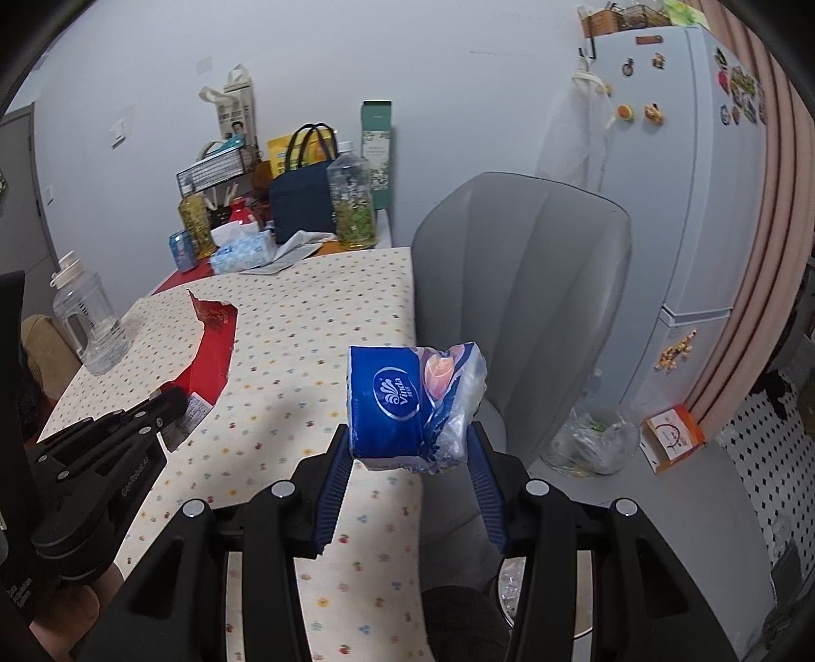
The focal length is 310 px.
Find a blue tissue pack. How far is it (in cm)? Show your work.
Position in the image: (414, 401)
Endpoints: (348, 411), (477, 406)
Span in pixels = sqrt((477 - 348)**2 + (411 - 406)**2) = 129 px
Physical span ~ 5.0 cm
Depth = focal length * physical span / span in pixels = 310 * 5.0 / 129 = 12.0 cm
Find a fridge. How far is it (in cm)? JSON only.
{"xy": [669, 332], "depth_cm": 66.5}
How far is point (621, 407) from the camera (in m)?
0.910
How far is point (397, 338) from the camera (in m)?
0.386
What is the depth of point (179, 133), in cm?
68.2
